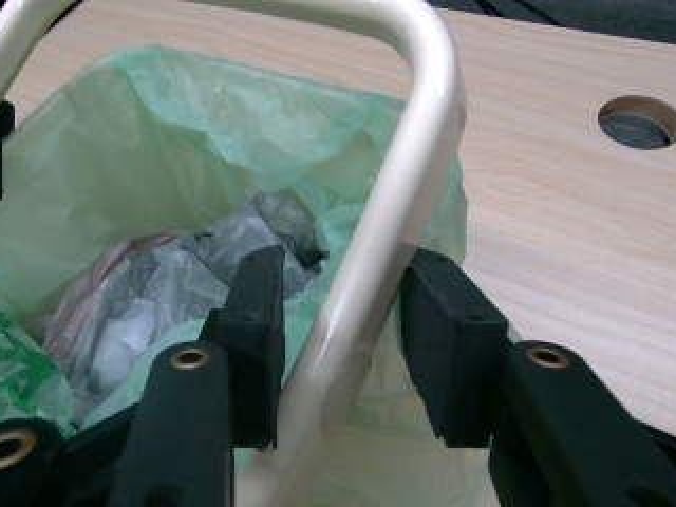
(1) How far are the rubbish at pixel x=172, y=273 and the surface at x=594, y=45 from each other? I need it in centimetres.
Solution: 36.0 centimetres
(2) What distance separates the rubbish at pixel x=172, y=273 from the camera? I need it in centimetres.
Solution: 18.0 centimetres
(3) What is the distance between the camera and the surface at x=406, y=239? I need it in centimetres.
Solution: 9.4 centimetres
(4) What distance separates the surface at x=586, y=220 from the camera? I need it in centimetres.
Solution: 28.7 centimetres
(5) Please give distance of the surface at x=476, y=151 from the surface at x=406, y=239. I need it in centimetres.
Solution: 25.1 centimetres
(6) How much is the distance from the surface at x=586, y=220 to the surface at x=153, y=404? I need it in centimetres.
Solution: 28.9 centimetres
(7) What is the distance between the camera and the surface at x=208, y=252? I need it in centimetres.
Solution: 18.7 centimetres
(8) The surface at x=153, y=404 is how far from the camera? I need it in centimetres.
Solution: 5.9 centimetres
